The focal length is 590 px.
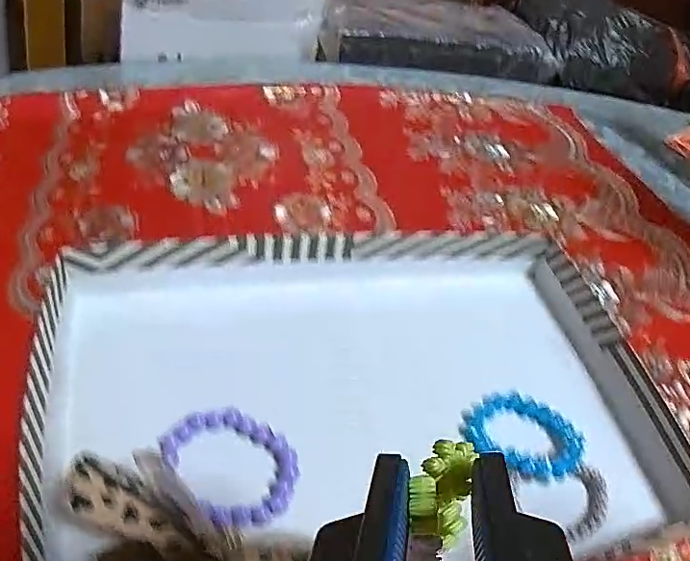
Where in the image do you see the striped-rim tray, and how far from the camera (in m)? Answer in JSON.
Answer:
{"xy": [309, 251], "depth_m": 0.366}

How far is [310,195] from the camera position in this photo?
46.3cm

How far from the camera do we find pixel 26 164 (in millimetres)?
448

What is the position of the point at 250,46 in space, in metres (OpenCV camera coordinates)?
(-0.126, -0.292, 0.699)

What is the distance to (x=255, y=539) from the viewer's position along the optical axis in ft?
0.821

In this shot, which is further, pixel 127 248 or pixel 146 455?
pixel 127 248

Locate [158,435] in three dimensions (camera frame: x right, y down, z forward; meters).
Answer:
(-0.097, 0.076, 0.284)

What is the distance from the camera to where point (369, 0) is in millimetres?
805

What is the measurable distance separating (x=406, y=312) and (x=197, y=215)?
0.171 m

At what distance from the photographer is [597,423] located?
326 mm

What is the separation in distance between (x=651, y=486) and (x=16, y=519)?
0.342 m

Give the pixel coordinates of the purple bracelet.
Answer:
[229, 463]

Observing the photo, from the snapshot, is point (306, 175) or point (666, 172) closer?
point (306, 175)

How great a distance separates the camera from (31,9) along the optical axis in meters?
0.920

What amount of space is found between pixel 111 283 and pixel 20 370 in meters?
0.077

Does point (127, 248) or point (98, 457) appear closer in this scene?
point (98, 457)

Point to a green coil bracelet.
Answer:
(439,492)

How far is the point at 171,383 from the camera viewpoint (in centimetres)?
30.9

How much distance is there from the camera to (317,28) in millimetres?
701

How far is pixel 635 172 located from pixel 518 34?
12.01 inches
